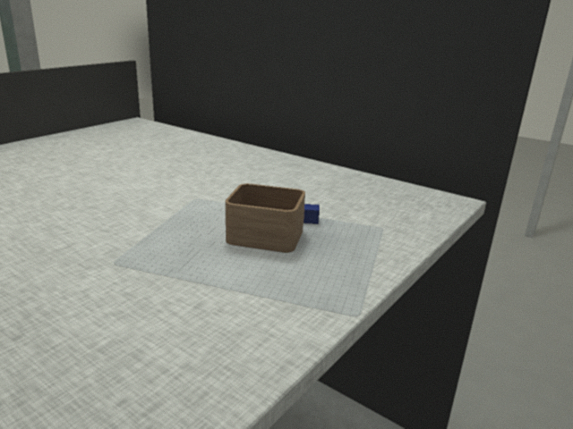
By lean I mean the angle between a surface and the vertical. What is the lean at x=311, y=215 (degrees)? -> 0 deg
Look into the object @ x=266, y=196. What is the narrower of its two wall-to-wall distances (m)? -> 0.093 m
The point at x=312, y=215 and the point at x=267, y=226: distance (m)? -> 0.136 m
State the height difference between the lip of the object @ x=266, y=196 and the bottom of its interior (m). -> 0.068 m
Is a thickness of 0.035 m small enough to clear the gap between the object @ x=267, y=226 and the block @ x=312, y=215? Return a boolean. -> False
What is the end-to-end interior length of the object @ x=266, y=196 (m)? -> 0.110 m
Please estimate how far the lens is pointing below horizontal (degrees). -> 24 deg
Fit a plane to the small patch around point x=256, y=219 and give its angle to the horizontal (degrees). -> 90 deg
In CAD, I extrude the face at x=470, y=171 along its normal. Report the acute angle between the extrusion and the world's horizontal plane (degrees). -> 0 deg
